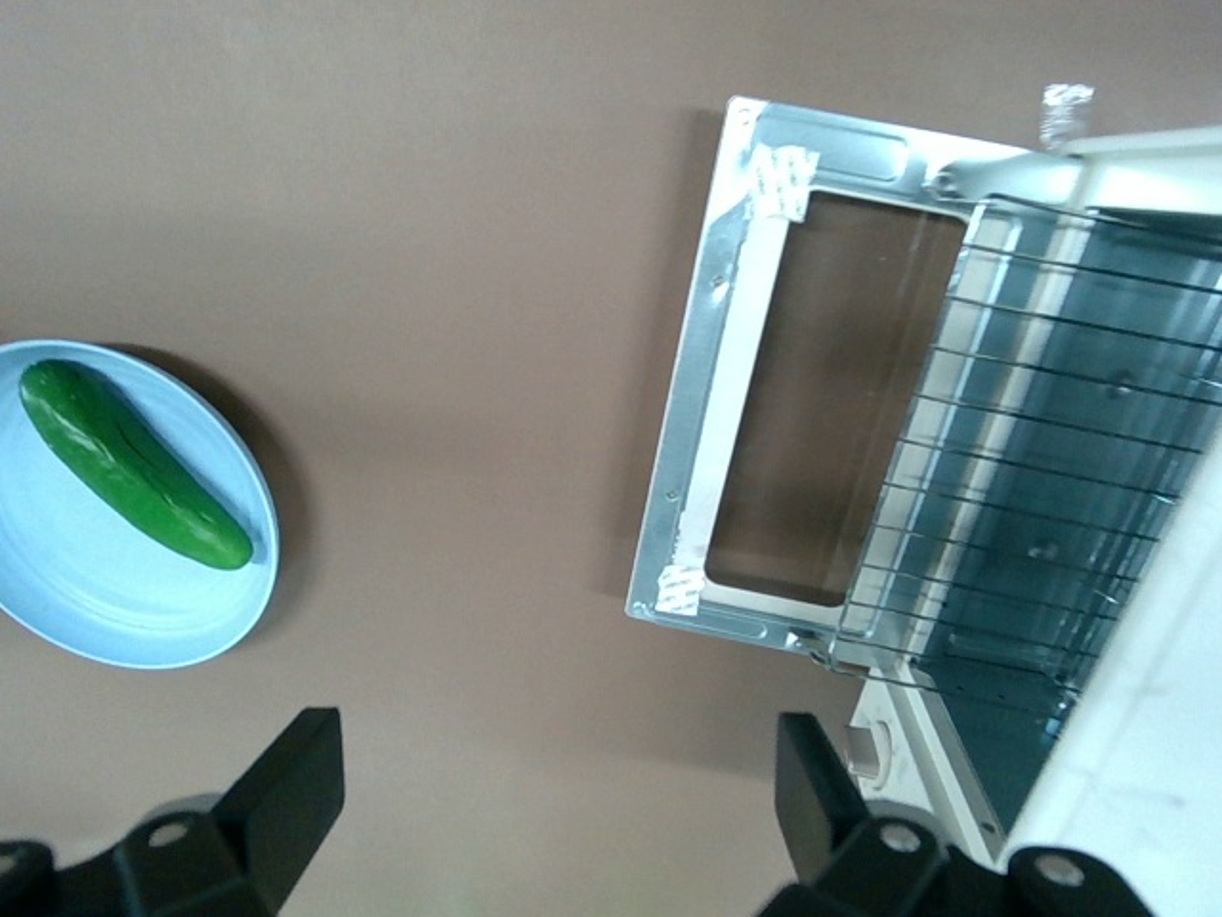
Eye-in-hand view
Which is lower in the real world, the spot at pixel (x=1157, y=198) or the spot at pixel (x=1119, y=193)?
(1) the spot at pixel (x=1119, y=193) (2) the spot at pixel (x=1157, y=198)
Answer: (1)
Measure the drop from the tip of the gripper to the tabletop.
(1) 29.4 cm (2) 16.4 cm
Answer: (1)
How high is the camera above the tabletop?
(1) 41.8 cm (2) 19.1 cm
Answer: (1)
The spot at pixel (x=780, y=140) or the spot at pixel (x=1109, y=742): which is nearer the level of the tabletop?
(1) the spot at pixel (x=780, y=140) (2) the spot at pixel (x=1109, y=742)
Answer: (1)
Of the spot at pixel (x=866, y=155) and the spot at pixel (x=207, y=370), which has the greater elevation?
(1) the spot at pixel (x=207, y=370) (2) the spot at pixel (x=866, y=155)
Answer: (2)
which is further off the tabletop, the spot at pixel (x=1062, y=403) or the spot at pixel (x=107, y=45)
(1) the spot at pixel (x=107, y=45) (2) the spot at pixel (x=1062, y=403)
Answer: (2)
